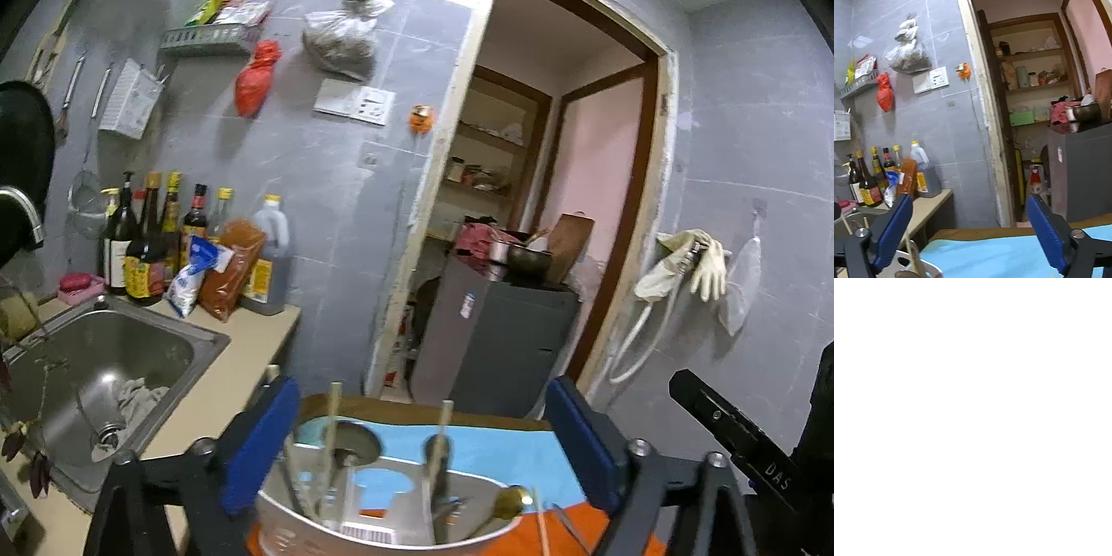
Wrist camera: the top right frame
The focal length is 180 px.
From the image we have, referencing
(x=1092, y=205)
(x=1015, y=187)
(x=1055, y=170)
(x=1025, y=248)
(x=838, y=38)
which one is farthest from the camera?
(x=1015, y=187)

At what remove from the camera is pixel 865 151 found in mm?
950

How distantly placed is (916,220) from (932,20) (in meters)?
0.873

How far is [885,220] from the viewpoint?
0.081m

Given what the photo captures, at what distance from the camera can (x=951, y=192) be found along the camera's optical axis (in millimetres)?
825

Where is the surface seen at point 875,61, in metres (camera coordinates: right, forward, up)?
(-0.532, 0.842, 0.433)

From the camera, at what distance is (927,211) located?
636 millimetres

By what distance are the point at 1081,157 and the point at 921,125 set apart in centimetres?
93.4

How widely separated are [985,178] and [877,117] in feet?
2.155

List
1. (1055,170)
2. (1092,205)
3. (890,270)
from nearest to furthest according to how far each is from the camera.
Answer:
(890,270)
(1092,205)
(1055,170)

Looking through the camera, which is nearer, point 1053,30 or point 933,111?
point 933,111

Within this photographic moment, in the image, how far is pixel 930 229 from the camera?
2.955 ft

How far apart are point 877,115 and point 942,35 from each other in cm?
53.7

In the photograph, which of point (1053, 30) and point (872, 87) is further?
point (1053, 30)

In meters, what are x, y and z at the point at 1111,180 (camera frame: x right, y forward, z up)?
(0.948, 0.952, -0.271)

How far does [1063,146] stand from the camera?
1.040 metres

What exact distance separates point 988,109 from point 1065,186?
2.550ft

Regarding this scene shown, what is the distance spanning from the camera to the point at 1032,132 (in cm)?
192.4

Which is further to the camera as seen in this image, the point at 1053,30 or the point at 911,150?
the point at 1053,30

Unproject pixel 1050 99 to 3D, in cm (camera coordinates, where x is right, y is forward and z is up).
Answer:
(87.2, 189.1, 44.7)

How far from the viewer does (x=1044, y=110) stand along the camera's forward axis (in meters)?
1.870

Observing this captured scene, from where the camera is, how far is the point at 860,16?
0.843 meters

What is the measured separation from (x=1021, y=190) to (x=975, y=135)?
1.193m
